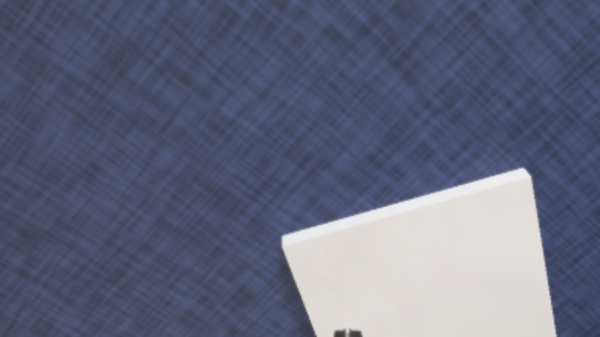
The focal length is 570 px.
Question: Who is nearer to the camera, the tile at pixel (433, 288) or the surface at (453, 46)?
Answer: The surface at (453, 46).

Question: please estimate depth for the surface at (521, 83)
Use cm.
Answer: Approximately 16.0 cm.

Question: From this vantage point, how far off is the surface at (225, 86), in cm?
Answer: Approximately 15.9 cm.

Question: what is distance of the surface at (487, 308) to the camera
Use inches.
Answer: Approximately 7.3 in.

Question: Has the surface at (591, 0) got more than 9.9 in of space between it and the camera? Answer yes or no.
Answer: No.

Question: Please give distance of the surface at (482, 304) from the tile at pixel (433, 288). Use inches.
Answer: Approximately 0.7 in.

